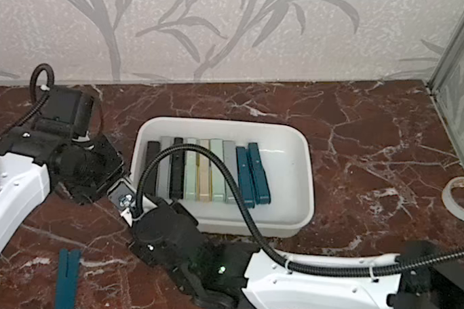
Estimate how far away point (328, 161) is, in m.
1.079
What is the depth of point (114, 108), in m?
1.191
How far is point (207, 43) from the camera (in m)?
1.184
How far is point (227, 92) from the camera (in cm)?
122.0
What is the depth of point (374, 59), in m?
1.230
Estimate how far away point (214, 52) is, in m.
1.207
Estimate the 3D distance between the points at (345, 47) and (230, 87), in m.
0.291
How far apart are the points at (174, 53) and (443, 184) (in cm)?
65.6
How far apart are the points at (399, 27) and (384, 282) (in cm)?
83.5
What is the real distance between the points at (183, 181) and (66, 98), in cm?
40.7
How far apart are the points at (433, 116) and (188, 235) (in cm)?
82.9
